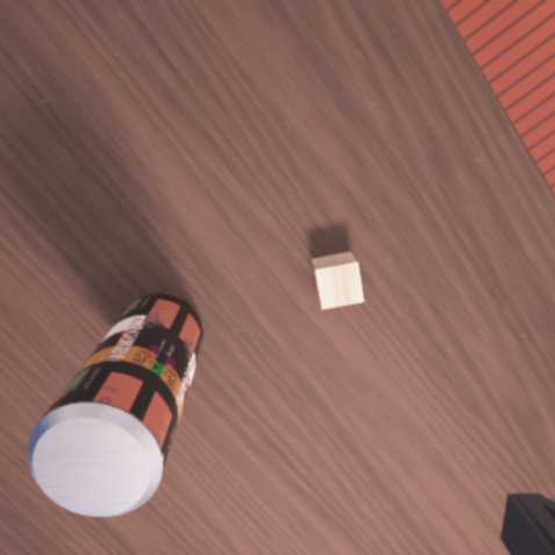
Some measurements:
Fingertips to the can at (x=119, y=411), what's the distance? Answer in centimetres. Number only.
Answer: 9.9
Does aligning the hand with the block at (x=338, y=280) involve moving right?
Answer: Yes.
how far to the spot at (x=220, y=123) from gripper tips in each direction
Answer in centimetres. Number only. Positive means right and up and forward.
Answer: (-1.8, 8.5, 20.7)
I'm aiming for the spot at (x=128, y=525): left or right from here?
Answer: left
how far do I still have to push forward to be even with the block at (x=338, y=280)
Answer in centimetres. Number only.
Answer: 18.4
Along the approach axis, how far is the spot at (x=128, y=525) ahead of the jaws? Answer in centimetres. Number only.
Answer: 22.1
